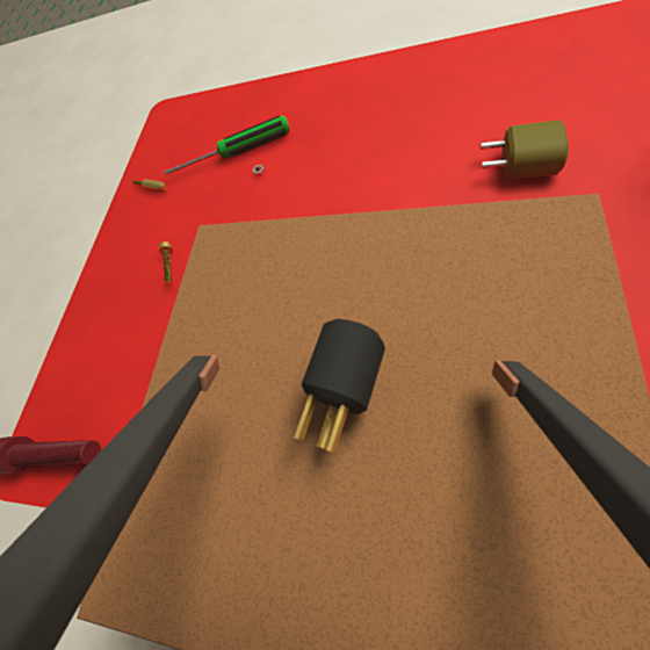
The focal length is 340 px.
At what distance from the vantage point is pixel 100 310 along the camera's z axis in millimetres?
298

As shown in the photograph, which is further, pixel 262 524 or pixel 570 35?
pixel 570 35

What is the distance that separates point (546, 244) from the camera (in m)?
0.153

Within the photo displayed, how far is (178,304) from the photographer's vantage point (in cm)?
19.1

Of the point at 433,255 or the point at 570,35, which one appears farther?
the point at 570,35

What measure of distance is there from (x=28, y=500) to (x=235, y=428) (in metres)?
0.204

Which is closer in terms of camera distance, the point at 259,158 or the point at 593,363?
the point at 593,363

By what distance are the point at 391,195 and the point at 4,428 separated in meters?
0.359

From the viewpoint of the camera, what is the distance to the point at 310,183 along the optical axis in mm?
297

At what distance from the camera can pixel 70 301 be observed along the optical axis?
312 mm

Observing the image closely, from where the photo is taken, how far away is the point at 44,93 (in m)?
0.505

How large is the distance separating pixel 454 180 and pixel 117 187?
33.9 centimetres

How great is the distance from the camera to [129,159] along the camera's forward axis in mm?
381

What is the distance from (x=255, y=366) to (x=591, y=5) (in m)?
0.427

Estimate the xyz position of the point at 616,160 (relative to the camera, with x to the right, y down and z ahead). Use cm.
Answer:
(20.1, -11.3, 23.5)

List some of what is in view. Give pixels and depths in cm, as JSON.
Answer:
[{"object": "charger", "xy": [340, 376], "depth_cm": 12.0}, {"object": "screwdriver", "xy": [245, 141], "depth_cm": 32.3}, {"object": "plug", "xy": [152, 185], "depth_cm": 33.7}, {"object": "nut", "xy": [259, 171], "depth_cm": 31.2}, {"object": "bolt", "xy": [166, 253], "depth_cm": 29.5}, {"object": "box", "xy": [407, 475], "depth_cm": 12.9}]

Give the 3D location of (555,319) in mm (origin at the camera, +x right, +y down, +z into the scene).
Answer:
(94, -2, 139)

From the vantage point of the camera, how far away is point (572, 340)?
0.440 ft
